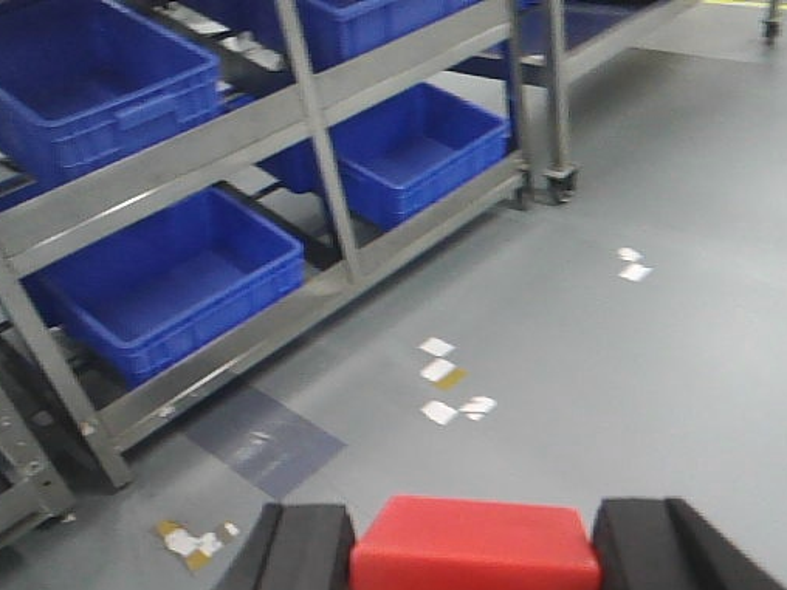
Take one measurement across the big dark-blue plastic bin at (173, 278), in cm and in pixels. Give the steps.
Real size ≈ 44.9 cm
Opposite edges: (73, 337), (270, 223)
Apparent size = √((270 − 73)² + (337 − 223)²) = 228 px
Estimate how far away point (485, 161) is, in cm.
200.6
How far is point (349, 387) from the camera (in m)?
1.678
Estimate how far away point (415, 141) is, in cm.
216.5
